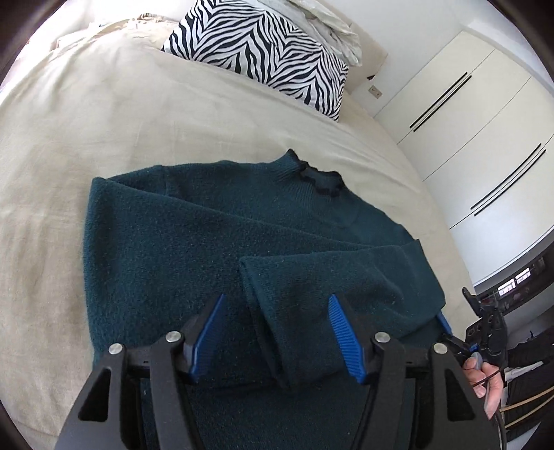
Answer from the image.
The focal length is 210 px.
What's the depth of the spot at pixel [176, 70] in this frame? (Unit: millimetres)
about 301 millimetres

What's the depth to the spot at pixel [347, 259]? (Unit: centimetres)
about 22.0 centimetres

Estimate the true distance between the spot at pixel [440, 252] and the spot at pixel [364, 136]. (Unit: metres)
about 0.512 metres

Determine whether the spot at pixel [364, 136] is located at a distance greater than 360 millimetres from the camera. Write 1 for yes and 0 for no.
1

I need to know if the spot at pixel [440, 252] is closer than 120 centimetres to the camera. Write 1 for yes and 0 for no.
1

